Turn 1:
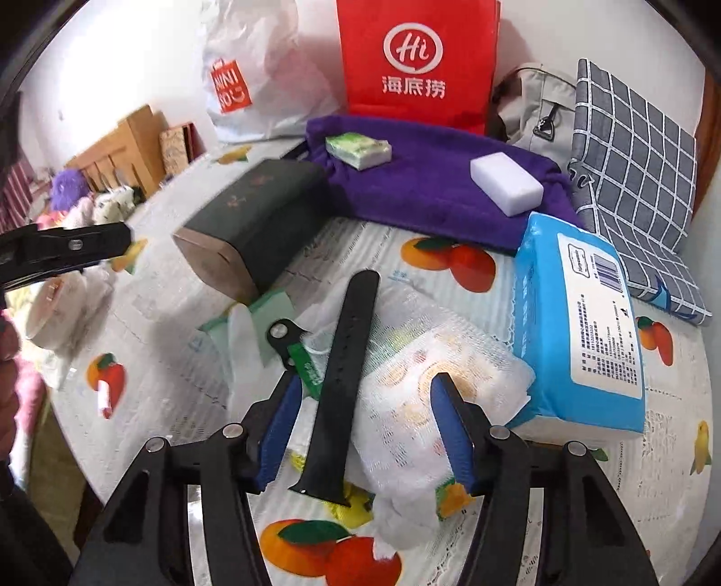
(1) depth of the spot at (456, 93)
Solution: 29.8 cm
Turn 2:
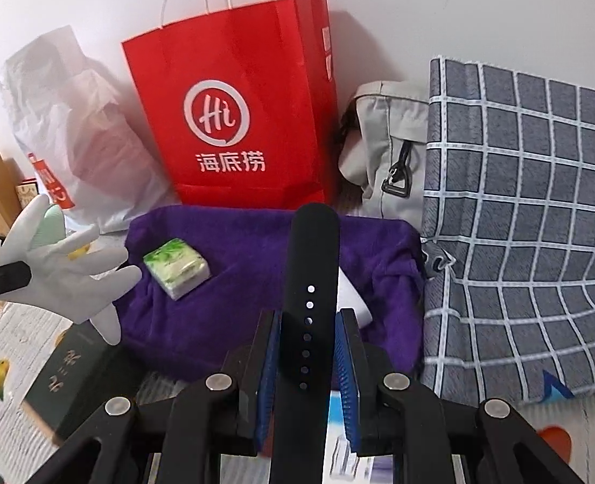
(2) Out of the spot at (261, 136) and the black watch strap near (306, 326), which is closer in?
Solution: The black watch strap near (306, 326)
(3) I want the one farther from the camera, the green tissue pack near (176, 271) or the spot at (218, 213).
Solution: The spot at (218, 213)
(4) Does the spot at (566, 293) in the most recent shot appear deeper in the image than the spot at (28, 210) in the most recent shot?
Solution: Yes
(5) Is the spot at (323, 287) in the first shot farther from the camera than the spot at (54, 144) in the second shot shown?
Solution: No
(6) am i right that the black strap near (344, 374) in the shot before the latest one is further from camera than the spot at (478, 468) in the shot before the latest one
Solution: Yes
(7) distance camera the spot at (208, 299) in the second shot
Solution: 35.6 cm
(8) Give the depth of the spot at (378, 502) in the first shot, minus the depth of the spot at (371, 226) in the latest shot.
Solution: -26.8 cm
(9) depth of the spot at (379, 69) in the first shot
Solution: 30.4 cm
